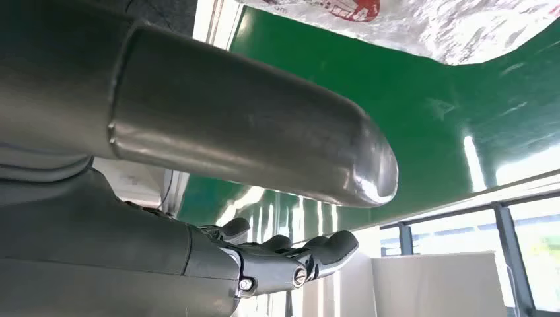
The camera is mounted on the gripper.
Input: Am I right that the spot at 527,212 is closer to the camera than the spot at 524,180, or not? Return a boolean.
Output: False
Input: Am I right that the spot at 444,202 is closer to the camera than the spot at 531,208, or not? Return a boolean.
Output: True
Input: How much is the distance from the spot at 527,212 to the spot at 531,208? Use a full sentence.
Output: In the real scene, the spot at 527,212 and the spot at 531,208 are separated by 5 centimeters, point to point.
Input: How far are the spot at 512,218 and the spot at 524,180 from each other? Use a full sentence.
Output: Between the spot at 512,218 and the spot at 524,180, the distance is 250 centimeters.
